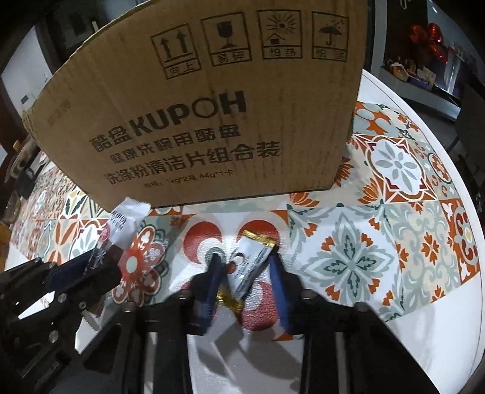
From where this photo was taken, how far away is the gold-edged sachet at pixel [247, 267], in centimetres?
12.6 centimetres
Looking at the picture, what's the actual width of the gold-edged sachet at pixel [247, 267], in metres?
0.023 metres
